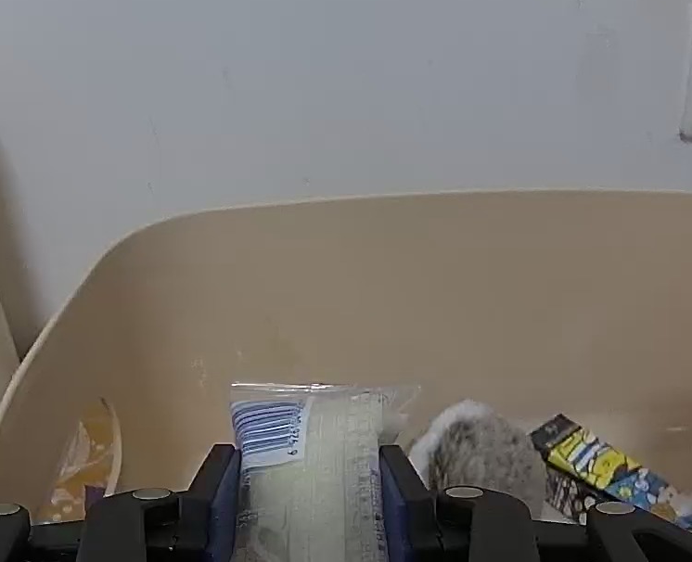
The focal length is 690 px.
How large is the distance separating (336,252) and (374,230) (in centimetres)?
1.6

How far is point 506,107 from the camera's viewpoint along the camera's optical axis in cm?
37.8

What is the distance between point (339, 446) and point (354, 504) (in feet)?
0.059

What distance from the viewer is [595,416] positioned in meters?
0.295

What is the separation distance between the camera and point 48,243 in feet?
1.145

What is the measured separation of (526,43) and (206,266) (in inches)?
8.96

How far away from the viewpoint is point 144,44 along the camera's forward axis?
314 mm

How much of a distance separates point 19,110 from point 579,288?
0.274 metres

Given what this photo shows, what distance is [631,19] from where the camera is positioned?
1.206ft

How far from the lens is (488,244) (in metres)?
0.258

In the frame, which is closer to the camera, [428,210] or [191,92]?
[428,210]

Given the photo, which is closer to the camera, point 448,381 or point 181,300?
point 181,300

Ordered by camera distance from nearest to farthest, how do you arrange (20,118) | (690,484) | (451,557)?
(451,557) < (690,484) < (20,118)

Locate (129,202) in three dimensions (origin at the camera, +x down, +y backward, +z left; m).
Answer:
(-0.042, -0.351, 0.113)

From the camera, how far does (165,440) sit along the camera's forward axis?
253 millimetres

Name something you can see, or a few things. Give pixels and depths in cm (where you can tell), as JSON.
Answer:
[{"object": "beige container", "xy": [496, 265], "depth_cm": 26.2}, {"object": "printed cartoon carton", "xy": [617, 478], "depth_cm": 24.6}, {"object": "clear plastic packet", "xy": [310, 524]}]

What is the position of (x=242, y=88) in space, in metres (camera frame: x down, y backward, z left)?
(-0.097, -0.337, 0.051)

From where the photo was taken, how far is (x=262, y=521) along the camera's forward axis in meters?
0.130
